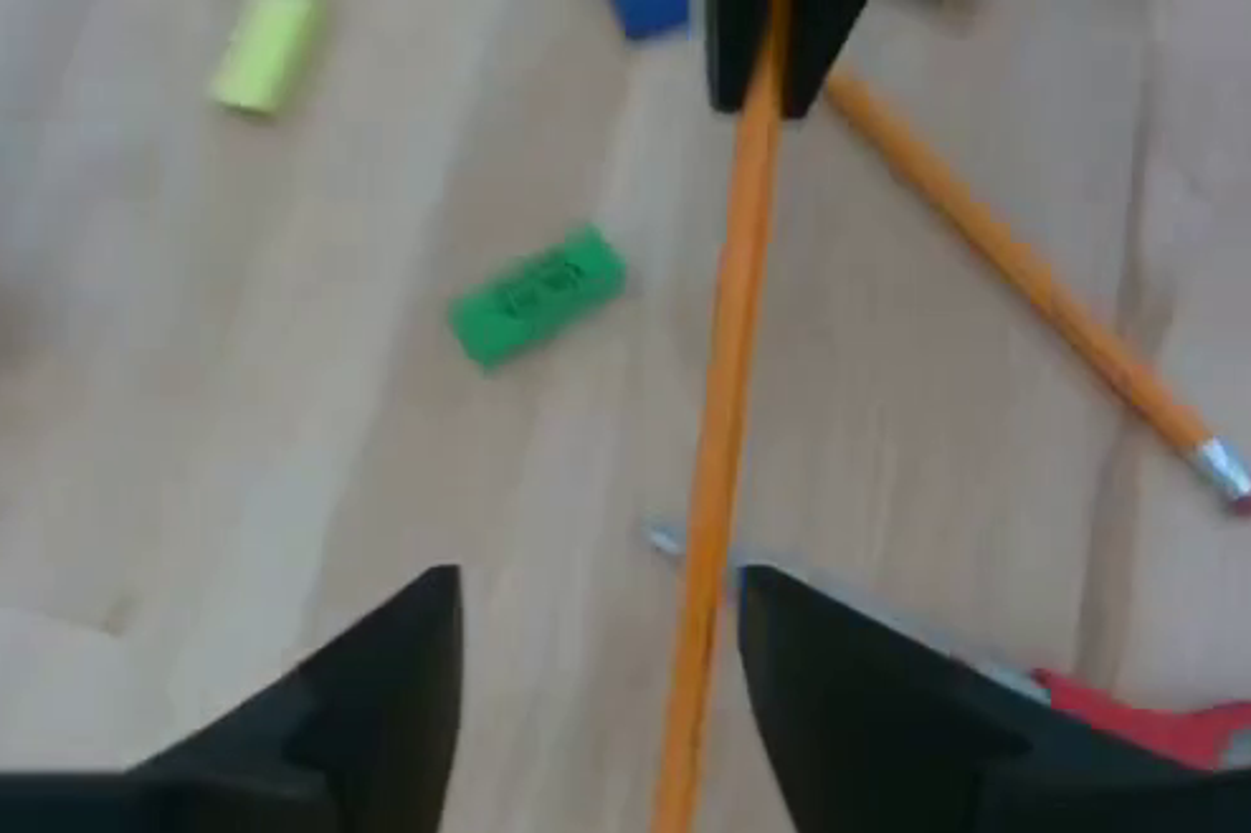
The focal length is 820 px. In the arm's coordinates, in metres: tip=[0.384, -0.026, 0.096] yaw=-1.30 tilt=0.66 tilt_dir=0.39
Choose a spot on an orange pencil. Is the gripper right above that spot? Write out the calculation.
Orange pencil: pixel (1173, 419)
Going straight down, the gripper lands at: (610, 660)
Error right in the image ~ 0.138 m
Error up in the image ~ 0.054 m
Image right, in the arm's axes = (cos(yaw), sin(yaw)) = (cos(-1.30), sin(-1.30)) = (0.267, -0.964)
Image up, in the arm's axes = (-sin(yaw), cos(yaw)) = (0.964, 0.267)
Move = error right * image right + error up * image up = 0.138 * (0.267, -0.964) + 0.054 * (0.964, 0.267) = (0.089, -0.119) m
Target = tip + move = (0.384, -0.026) + (0.089, -0.119) = (0.473, -0.145) m
Length of the move = sqrt(0.089**2 + (-0.119)**2) = 0.149 m
Lined up (within 0.02 m)? 0.149 >= 0.02, so no
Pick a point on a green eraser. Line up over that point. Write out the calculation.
Green eraser: pixel (510, 315)
Going straight down, the gripper lands at: (610, 660)
Error right in the image ~ -0.024 m
Error up in the image ~ 0.092 m
Image right, in the arm's axes = (cos(yaw), sin(yaw)) = (cos(-1.30), sin(-1.30)) = (0.267, -0.964)
Image up, in the arm's axes = (-sin(yaw), cos(yaw)) = (0.964, 0.267)
Move = error right * image right + error up * image up = -0.024 * (0.267, -0.964) + 0.092 * (0.964, 0.267) = (0.082, 0.048) m
Target = tip + move = (0.384, -0.026) + (0.082, 0.048) = (0.466, 0.022) m
Length of the move = sqrt(0.082**2 + 0.048**2) = 0.095 m
Lined up before moving (within 0.02 m)? 0.095 >= 0.02, so no
